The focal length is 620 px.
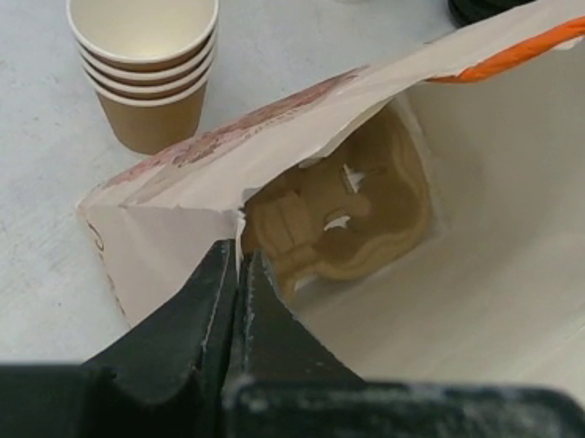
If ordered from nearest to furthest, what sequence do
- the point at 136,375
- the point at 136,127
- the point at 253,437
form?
the point at 253,437 → the point at 136,375 → the point at 136,127

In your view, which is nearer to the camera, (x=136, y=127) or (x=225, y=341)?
(x=225, y=341)

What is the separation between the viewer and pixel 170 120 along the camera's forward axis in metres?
0.398

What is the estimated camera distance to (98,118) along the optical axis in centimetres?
46.1

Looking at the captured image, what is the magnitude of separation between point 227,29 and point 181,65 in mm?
180

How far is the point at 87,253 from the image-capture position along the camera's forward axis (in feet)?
1.361

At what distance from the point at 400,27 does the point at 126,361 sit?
1.664 feet

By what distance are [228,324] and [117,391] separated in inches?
2.19

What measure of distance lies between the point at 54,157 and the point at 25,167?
21mm

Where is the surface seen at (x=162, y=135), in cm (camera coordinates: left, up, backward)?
(8.9, 5.7, -41.7)

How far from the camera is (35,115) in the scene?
1.494 feet

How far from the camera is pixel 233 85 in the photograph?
489 millimetres

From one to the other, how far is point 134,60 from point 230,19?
0.679 feet

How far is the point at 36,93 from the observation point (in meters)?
0.464

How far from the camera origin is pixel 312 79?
501 millimetres

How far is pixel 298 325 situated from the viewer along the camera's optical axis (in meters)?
0.095

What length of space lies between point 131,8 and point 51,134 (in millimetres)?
136

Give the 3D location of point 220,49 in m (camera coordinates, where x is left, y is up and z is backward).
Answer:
(0.059, 0.141, -0.504)

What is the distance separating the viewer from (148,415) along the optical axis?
4.3 cm

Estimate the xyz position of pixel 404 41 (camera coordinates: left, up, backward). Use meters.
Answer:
(-0.096, 0.153, -0.530)

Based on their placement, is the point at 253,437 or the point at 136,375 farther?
the point at 136,375

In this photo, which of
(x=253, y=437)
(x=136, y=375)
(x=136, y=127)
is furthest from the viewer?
(x=136, y=127)
